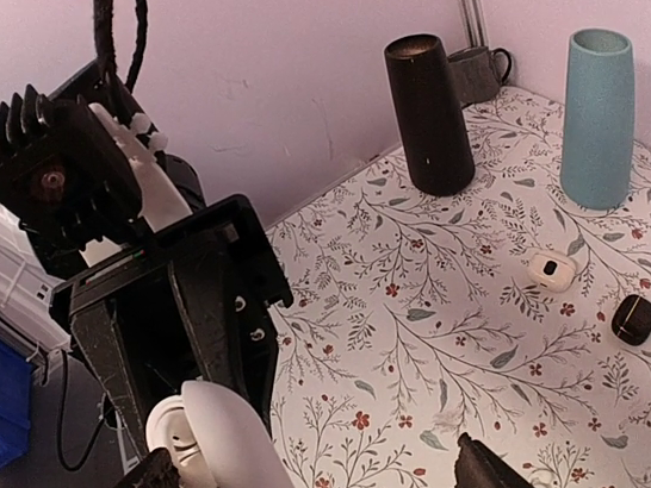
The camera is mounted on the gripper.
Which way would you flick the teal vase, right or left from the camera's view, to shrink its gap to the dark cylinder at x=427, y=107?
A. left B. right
A
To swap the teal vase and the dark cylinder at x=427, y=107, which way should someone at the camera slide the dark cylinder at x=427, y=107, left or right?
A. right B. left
A
